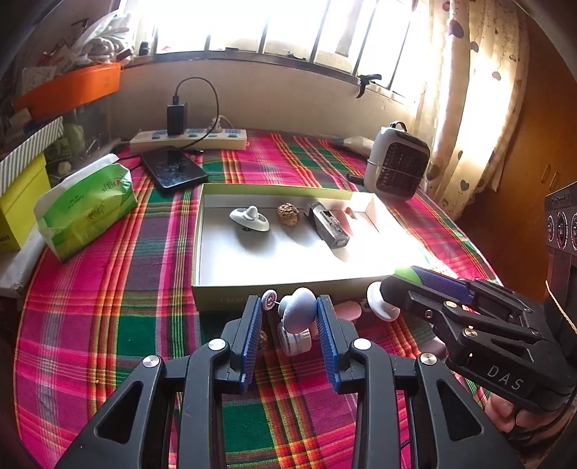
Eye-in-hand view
Prompt: Tell me the distance from the viewpoint to the shallow green-edged box at x=231, y=299.
A: 33 centimeters
B: 16 centimeters
C: 23 centimeters
Response: B

Prompt: Could you estimate how far point x=299, y=364 is from the camera?
A: 70 centimeters
B: 7 centimeters
C: 16 centimeters
D: 33 centimeters
Response: C

Prompt: Point x=108, y=254 nearer to the lens than the pale blue mushroom-shaped toy at x=298, y=314?
A: No
B: Yes
Response: A

Prompt: Estimate depth: the walnut at x=287, y=214.
A: 13 centimeters
B: 7 centimeters
C: 25 centimeters
Response: C

Prompt: Which one's nearer, point x=308, y=223 or point x=112, y=277?
A: point x=112, y=277
B: point x=308, y=223
Response: A

